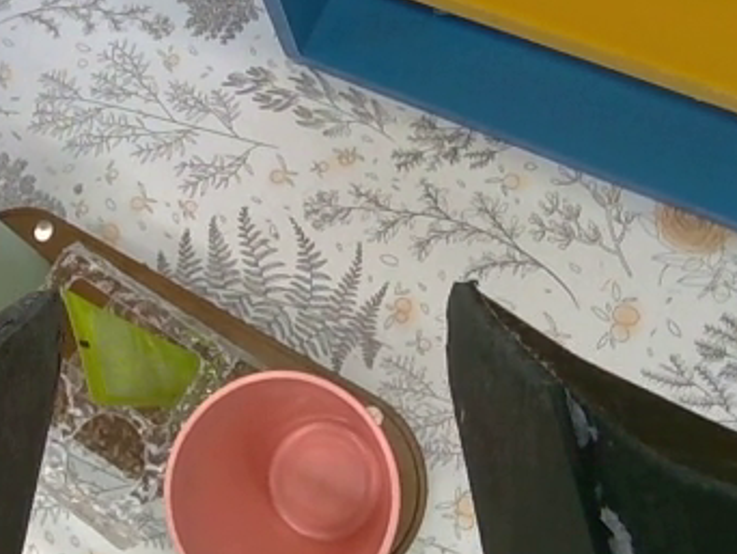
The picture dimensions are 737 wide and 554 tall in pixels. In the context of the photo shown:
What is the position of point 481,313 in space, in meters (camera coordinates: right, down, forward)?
(0.017, 0.005, 0.133)

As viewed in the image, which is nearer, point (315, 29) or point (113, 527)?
point (113, 527)

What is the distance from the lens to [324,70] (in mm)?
507

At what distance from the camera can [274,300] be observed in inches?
19.21

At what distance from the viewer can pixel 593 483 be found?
90mm

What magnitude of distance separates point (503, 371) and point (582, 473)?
0.092ft

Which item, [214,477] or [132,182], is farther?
[132,182]

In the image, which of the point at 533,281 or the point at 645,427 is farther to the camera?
the point at 533,281

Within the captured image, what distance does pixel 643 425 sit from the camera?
0.092 meters

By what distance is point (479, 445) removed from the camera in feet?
0.440

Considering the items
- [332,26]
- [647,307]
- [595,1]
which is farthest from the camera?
[332,26]

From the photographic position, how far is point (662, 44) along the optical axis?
1.148ft

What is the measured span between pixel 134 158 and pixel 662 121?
307mm

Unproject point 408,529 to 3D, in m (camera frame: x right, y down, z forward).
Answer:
(0.018, 0.123, 0.434)

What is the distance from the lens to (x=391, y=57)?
0.498m

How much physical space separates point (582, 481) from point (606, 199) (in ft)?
1.350

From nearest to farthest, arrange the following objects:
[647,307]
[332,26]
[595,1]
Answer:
[595,1]
[647,307]
[332,26]

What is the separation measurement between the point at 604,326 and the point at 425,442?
113 millimetres

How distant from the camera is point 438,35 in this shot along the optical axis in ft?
1.637

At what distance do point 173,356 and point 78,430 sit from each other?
5.3cm

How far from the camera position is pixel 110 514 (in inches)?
14.34

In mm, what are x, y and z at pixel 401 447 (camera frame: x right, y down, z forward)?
(15, 84, 440)

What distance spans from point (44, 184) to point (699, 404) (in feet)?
1.295
